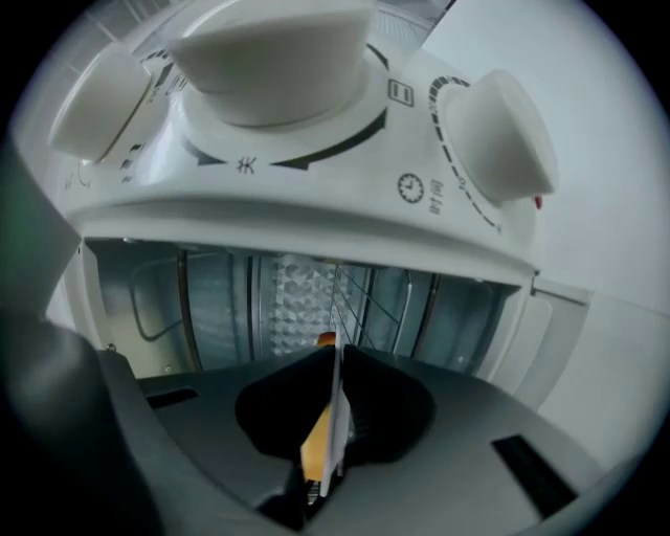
From the surface at <336, 302> to the surface at <217, 260> it is 0.260 m.
From the surface at <321, 296> to the surface at <276, 293> it is 0.081 m.
The camera sees the surface at <336, 302> at a depth of 0.290 m.
The camera's distance to the surface at <276, 293> comes out to 0.268 m.
